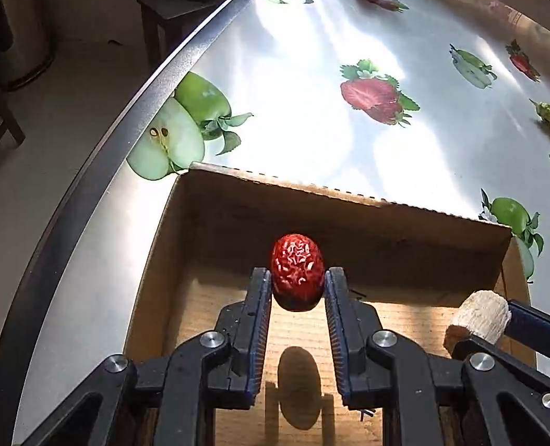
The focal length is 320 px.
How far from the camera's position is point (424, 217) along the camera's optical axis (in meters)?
0.168

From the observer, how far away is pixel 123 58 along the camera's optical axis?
1293mm

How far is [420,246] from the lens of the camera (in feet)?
0.606

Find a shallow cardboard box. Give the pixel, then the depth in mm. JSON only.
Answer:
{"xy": [352, 202], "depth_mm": 164}

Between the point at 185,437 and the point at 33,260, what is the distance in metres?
0.163

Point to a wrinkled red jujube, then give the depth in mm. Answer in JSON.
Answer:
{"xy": [297, 270], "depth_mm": 120}

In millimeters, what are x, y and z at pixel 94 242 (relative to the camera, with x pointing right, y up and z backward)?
(-91, -11, -143)

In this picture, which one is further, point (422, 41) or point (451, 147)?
point (422, 41)

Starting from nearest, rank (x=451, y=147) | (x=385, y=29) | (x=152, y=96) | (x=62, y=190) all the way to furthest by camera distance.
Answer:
(x=152, y=96) < (x=451, y=147) < (x=385, y=29) < (x=62, y=190)

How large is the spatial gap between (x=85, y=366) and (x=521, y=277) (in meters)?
0.245

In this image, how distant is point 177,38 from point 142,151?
2.786ft

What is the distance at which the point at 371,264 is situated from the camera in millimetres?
178

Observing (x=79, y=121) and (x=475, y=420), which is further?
(x=79, y=121)

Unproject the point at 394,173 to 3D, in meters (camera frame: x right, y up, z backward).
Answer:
(0.086, 0.035, -0.219)

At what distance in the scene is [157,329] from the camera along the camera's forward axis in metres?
0.138

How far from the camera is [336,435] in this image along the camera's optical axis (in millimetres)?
135

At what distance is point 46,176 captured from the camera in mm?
972

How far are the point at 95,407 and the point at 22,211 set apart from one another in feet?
3.993

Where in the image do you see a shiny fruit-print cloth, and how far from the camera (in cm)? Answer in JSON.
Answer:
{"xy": [404, 40], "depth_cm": 31.5}

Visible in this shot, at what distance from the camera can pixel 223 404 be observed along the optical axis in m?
0.069
